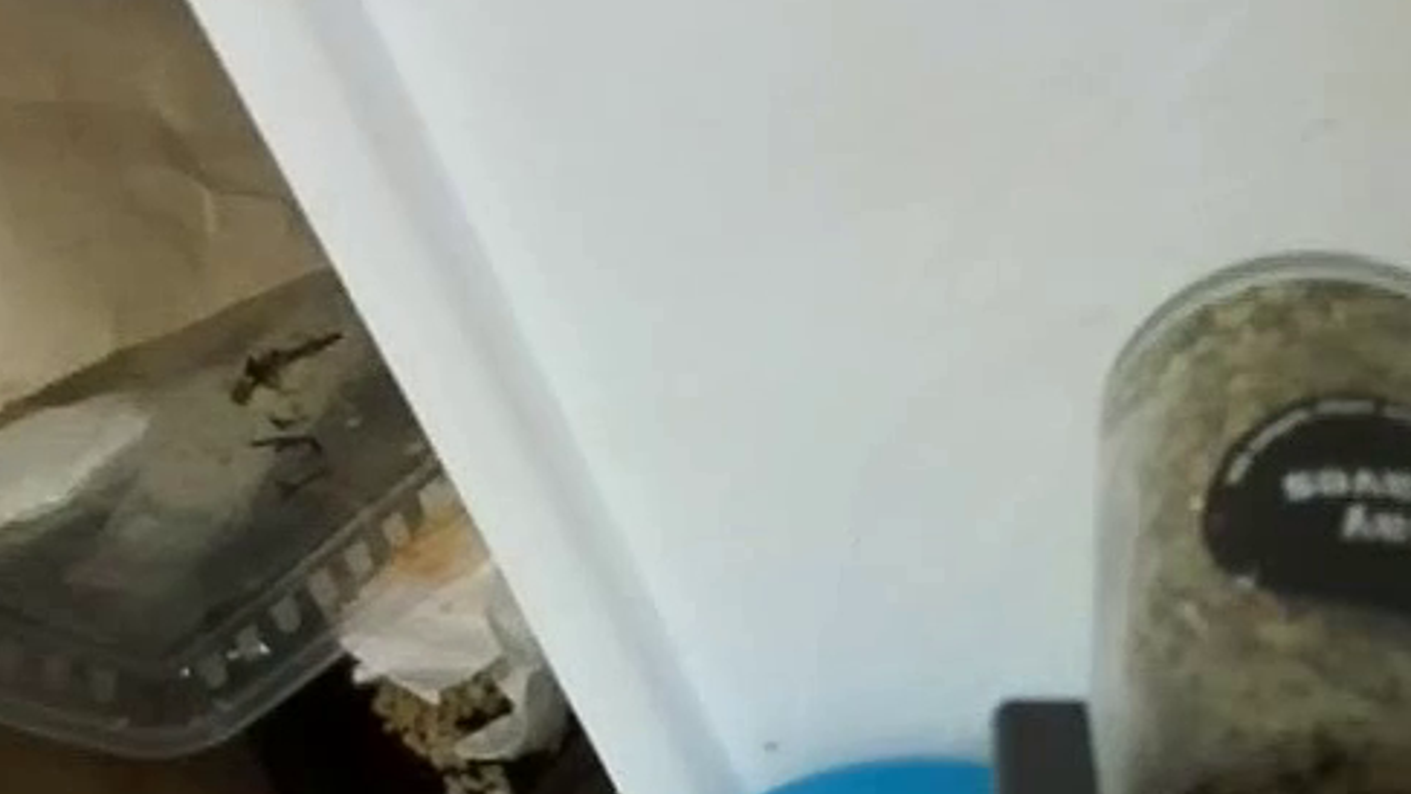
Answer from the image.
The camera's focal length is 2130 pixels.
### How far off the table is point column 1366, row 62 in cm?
Relative to the table, the height of point column 1366, row 62 is 0.0 centimetres.

